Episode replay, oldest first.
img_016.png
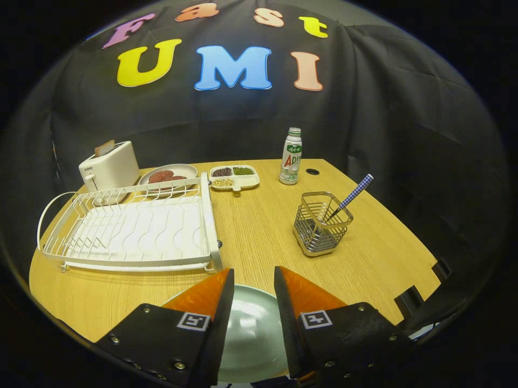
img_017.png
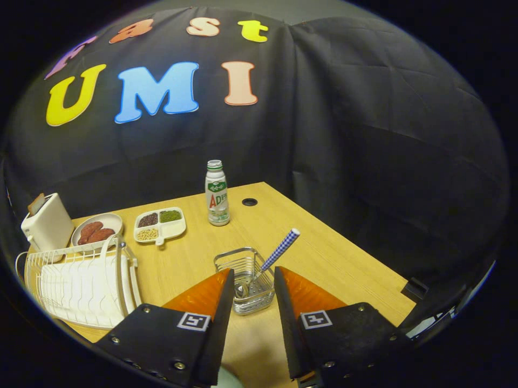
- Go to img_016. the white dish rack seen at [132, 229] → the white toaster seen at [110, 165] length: 21.9 cm
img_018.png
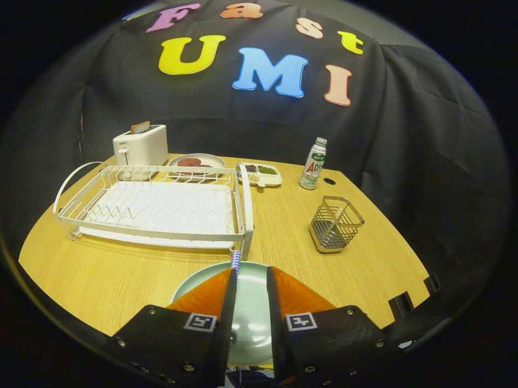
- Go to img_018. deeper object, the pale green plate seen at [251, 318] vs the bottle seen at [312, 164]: The bottle
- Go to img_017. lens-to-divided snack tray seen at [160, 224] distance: 43.4 cm
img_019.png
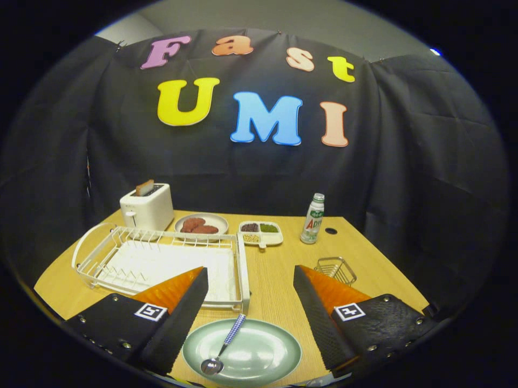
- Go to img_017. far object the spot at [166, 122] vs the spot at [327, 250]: The spot at [166, 122]
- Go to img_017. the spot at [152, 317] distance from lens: 5.1 cm
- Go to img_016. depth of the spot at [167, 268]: 24.1 cm
